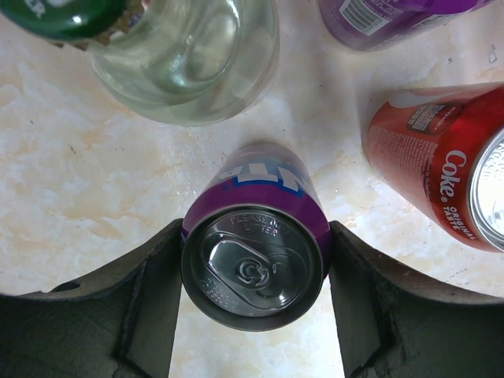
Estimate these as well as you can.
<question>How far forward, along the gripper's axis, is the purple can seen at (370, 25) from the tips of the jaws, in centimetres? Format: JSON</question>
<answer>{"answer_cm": 5.9}</answer>
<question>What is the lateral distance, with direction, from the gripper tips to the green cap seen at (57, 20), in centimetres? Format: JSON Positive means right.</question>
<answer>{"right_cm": -3.0}</answer>
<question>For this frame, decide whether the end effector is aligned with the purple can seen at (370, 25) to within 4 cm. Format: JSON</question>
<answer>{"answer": false}</answer>
